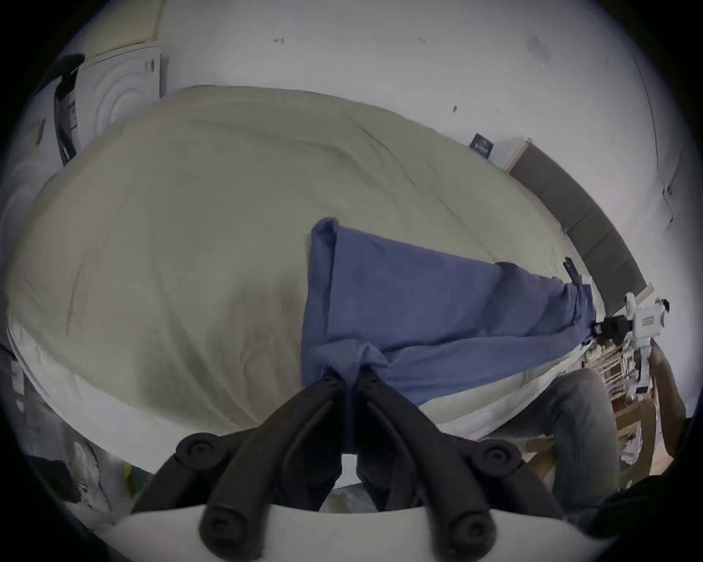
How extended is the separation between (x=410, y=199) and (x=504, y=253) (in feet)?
0.599

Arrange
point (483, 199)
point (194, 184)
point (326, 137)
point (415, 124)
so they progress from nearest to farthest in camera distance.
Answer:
point (194, 184), point (326, 137), point (483, 199), point (415, 124)

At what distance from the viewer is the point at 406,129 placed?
21.95 inches

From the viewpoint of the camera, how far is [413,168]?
319 mm

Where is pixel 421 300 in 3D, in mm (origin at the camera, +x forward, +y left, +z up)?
(163, -57, -15)

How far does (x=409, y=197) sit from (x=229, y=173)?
219 mm

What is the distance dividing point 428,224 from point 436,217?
0.090 feet

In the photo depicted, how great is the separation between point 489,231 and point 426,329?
9.87 inches

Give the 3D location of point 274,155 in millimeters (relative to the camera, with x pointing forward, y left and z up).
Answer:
(219, 97, 159)

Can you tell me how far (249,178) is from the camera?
183 millimetres

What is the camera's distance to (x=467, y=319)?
0.171 meters

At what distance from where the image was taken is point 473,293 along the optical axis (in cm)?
18.1

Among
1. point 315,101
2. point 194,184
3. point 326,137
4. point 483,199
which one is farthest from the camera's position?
point 315,101

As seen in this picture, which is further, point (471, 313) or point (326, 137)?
point (326, 137)

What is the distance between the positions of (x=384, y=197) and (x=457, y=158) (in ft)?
1.782

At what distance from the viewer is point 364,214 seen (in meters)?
0.201

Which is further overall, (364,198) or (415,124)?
(415,124)

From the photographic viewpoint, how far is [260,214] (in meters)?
0.164

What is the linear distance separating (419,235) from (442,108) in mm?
1175

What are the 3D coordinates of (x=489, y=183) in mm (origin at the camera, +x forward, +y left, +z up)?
(519, -438, 313)

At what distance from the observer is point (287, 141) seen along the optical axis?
0.818ft

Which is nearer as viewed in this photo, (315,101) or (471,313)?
(471,313)

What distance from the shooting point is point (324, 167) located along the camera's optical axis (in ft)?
0.752
